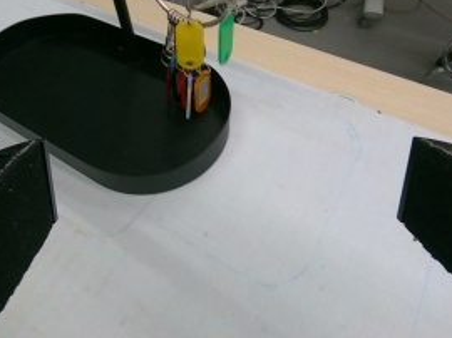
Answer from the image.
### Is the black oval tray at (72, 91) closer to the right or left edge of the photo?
Left.

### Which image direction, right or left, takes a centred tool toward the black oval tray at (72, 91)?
Left.

